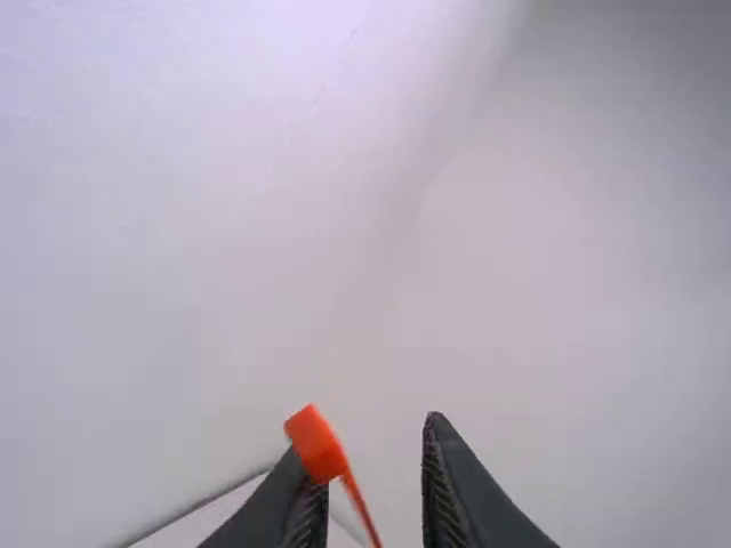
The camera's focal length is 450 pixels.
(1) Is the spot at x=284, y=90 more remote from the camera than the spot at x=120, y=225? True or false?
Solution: true
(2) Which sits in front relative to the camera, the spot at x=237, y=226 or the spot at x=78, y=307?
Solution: the spot at x=78, y=307
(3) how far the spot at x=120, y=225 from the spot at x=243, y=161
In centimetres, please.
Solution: 14.4 centimetres
